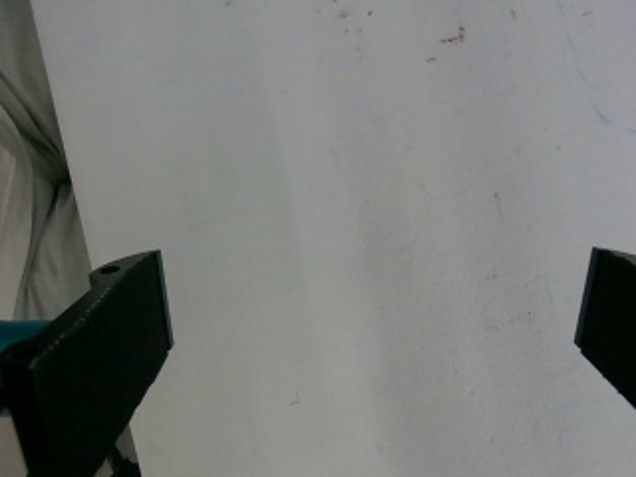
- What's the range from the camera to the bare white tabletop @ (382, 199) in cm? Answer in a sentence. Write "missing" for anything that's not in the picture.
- The distance between the lens and the bare white tabletop @ (382, 199) is 24.2 cm.
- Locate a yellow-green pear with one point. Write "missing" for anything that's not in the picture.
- missing
